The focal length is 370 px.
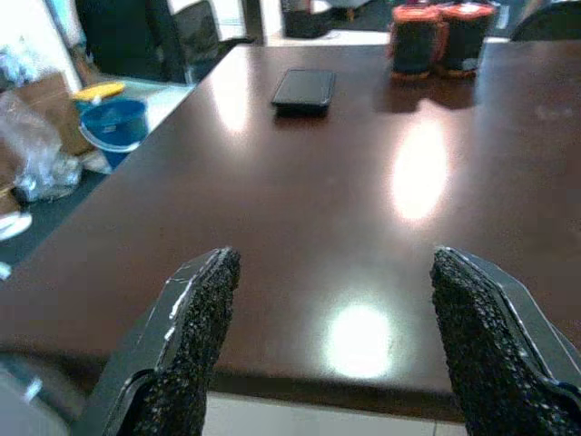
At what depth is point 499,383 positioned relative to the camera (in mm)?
70

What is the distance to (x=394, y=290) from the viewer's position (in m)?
0.23

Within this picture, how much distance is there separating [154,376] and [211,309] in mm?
26

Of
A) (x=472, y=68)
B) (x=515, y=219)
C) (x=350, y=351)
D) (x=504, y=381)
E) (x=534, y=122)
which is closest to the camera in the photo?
(x=504, y=381)

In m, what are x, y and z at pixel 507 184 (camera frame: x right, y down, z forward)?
(0.181, -0.029, 0.311)

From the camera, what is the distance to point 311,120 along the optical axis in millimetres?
442

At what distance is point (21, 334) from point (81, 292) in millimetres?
38

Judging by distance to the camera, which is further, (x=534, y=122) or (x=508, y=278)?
(x=534, y=122)

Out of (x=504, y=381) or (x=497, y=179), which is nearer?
(x=504, y=381)

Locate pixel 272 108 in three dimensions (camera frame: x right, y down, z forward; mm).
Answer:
(-28, -144, 477)

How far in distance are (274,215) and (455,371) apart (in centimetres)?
21.8

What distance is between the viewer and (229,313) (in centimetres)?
10.6

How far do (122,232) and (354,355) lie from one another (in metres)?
0.20

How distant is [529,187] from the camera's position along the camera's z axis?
306 millimetres

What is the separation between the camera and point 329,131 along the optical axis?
1.370ft

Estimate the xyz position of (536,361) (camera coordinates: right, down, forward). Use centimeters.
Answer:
(4.3, 2.5, 6.5)

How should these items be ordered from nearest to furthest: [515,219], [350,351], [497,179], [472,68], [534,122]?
[350,351] → [515,219] → [497,179] → [534,122] → [472,68]

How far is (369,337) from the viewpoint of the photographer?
0.20 m

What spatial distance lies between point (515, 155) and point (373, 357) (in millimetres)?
265

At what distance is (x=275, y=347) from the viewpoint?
20.2 cm

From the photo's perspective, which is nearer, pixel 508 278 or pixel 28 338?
pixel 508 278

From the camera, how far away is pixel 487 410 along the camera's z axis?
0.243ft
